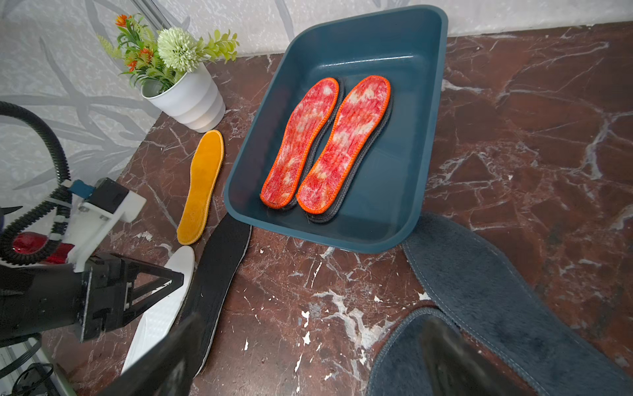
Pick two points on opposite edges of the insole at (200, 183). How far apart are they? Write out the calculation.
Real size ≈ 23.4 cm
Edges: (184, 244), (215, 130)
Size in pixels = √((215 − 184)² + (244 − 130)²) = 118 px
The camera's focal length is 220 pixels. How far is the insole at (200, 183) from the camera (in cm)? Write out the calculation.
Distance = focal length × real size / size in pixels = 220 × 23.4 / 118 = 43.6 cm
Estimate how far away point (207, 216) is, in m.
0.40
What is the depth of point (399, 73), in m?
0.37
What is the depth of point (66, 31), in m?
0.49
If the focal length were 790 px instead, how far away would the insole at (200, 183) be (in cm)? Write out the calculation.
Distance = focal length × real size / size in pixels = 790 × 23.4 / 118 = 156.7 cm
